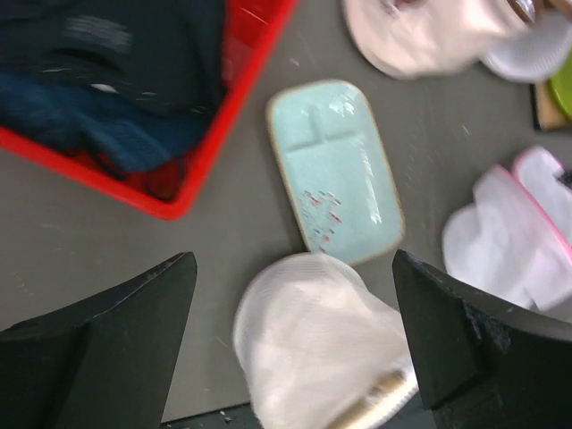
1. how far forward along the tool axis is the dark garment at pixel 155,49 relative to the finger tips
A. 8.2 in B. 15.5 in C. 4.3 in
A
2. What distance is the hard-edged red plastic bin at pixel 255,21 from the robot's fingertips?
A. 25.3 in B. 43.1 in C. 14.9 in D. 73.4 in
C
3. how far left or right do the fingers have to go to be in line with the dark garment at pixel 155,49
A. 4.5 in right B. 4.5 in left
B
